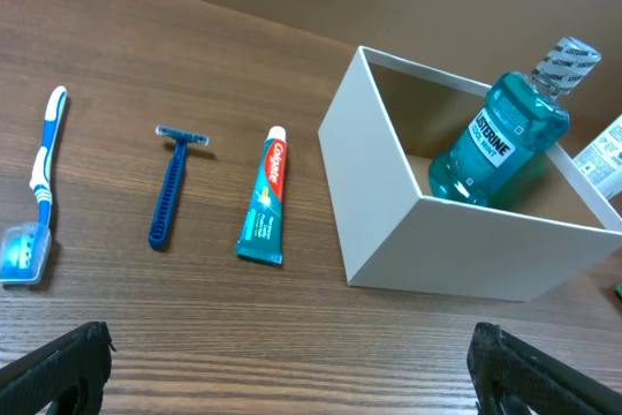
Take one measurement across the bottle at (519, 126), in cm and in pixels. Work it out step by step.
Physical span ≈ 6.9 cm
Endpoints: (485, 97), (546, 149)
Apparent span = √((546 − 485)² + (149 − 97)²) = 80 px
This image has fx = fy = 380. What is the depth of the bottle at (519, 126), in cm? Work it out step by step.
Distance = focal length × physical span / apparent span = 380 × 6.9 / 80 = 32.8 cm
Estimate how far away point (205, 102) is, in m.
0.38
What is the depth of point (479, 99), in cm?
38.4
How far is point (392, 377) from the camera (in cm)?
24.8
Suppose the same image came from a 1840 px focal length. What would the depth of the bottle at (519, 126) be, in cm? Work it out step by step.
Distance = focal length × physical span / apparent span = 1840 × 6.9 / 80 = 158.7 cm
